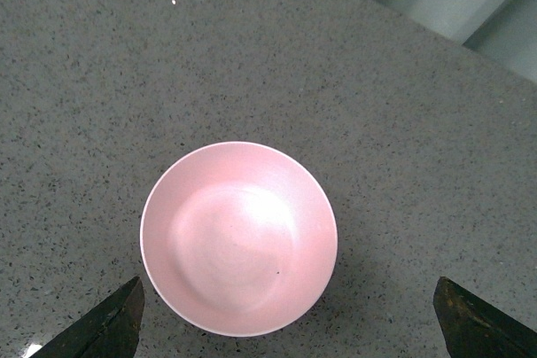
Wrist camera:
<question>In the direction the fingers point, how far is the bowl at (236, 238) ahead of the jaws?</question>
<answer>Estimated 136 mm.</answer>
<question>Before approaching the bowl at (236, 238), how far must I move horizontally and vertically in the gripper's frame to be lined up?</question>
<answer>Move 21 mm left and 79 mm down.</answer>
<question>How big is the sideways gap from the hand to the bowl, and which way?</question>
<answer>21 mm left or so.</answer>
